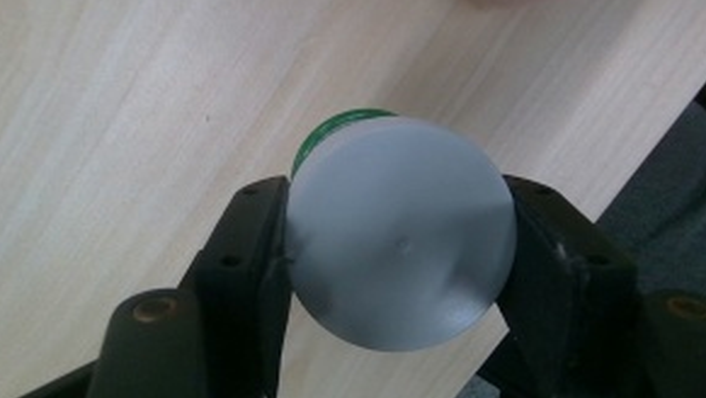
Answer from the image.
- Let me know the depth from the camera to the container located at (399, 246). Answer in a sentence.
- Measured from the camera, the container located at (399, 246) is 0.089m away.
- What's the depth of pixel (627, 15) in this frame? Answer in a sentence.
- Pixel (627, 15) sits 0.215m from the camera.
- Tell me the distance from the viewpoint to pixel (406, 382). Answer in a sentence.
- The depth of pixel (406, 382) is 0.246m.
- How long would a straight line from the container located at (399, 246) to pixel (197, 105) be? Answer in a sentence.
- A straight line from the container located at (399, 246) to pixel (197, 105) would be 0.140m long.
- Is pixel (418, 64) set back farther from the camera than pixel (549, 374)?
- Yep
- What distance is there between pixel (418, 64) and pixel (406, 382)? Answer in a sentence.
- A string stretched from pixel (418, 64) to pixel (406, 382) would measure 0.143m.
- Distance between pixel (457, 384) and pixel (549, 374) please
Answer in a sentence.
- Measured in 3D, the distance from pixel (457, 384) to pixel (549, 374) is 0.180m.
